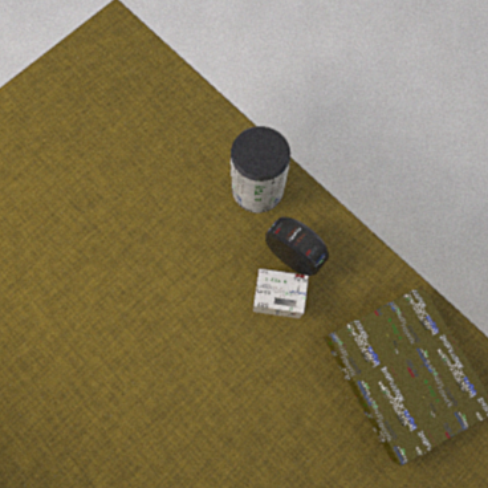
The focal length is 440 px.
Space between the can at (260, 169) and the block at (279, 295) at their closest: 0.094 metres
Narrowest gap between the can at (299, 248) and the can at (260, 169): 0.030 metres
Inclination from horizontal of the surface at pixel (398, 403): 0°
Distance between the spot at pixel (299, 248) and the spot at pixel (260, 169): 0.107 metres
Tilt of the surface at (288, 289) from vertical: 90°
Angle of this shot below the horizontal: 72°
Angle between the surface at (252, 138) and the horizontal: 0°
